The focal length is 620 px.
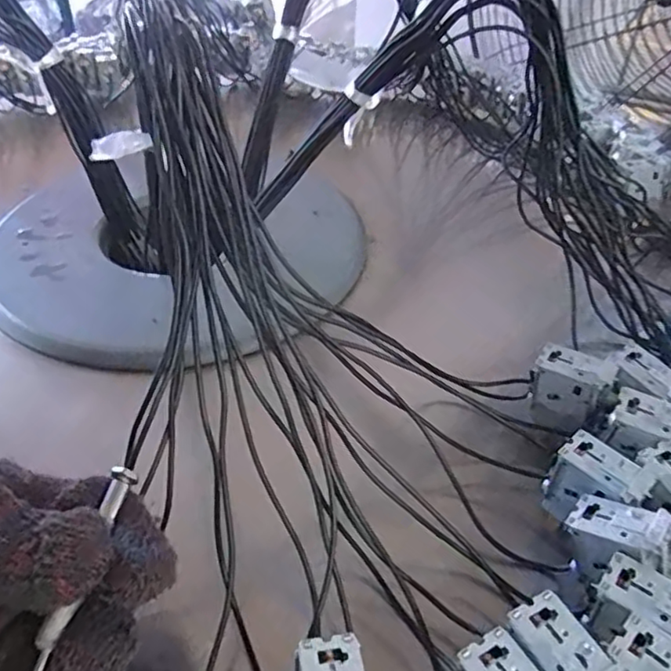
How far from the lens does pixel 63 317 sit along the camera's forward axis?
1.400 ft

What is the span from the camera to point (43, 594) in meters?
0.202

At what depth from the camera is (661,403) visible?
1.026ft

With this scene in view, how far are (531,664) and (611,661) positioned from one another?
28mm

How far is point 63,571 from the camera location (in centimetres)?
20.1

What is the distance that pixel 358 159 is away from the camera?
73.2 centimetres

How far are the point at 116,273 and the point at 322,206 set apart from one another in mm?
187

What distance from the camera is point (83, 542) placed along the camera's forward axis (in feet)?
0.670

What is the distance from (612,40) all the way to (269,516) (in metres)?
0.935

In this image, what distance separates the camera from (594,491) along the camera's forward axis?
286 millimetres

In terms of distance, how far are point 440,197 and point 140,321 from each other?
1.313 ft

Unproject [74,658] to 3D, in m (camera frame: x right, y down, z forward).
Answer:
(-0.083, 0.102, 0.196)

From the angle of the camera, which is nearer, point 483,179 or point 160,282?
point 160,282

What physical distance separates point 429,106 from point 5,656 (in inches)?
27.86

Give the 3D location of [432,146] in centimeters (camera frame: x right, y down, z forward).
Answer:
(12.2, -24.3, 78.2)

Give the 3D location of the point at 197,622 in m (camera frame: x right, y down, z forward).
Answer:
(-0.076, 0.156, 0.340)

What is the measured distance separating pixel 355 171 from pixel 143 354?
40.0 cm

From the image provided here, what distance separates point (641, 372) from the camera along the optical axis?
0.334m

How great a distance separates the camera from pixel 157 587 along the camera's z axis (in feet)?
0.694
